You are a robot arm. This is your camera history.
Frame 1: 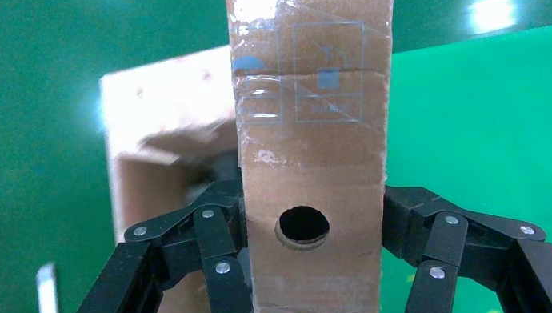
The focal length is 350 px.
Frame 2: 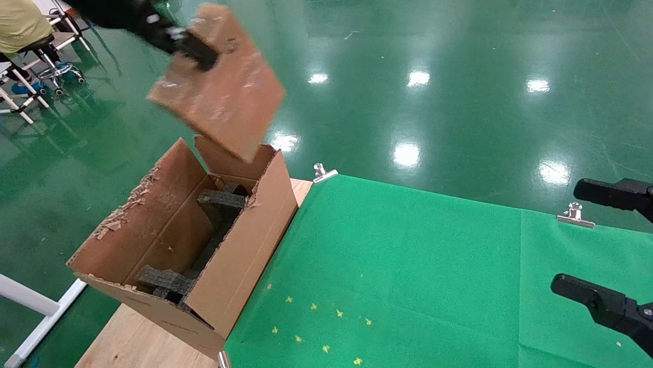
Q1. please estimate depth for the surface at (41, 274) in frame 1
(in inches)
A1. 27.0 inches from the camera.

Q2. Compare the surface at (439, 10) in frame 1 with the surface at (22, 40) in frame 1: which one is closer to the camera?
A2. The surface at (439, 10) in frame 1.

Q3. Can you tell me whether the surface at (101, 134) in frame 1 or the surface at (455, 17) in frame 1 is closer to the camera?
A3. Closer: the surface at (455, 17) in frame 1

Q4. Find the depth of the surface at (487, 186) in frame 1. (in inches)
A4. Close to 22.4 inches.

